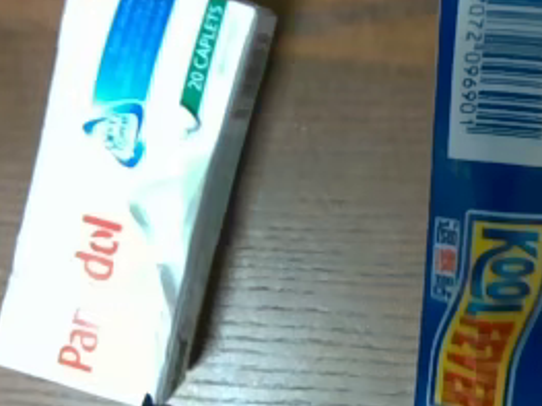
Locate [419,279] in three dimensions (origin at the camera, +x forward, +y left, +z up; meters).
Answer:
(0.205, -0.047, -0.024)

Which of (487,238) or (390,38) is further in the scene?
(390,38)

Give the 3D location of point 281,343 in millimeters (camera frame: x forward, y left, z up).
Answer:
(221, -4, -46)

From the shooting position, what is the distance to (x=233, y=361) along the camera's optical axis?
0.742 feet

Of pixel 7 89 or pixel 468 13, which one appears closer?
pixel 468 13

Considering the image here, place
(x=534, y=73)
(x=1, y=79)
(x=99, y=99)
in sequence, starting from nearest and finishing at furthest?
(x=534, y=73) → (x=99, y=99) → (x=1, y=79)

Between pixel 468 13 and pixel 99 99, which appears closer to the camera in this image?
pixel 468 13

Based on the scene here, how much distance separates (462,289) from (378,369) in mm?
122

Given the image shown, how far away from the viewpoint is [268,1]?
20.7cm

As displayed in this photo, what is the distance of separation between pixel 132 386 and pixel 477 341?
134 millimetres

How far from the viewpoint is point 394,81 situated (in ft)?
0.66

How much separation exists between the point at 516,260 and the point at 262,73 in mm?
131

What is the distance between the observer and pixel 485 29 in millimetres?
94

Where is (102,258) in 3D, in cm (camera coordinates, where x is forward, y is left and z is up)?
(20.0, 4.5, -1.6)

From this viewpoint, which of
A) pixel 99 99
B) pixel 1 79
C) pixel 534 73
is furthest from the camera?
pixel 1 79

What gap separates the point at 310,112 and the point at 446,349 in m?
0.12

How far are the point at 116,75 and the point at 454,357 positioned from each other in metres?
0.13

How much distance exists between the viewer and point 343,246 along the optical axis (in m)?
0.21

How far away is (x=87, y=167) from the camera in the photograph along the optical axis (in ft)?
0.65

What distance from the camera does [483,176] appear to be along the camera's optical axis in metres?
0.10

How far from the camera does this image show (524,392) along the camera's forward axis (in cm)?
9.9

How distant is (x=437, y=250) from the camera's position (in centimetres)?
10.1

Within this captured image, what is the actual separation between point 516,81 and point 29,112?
178mm
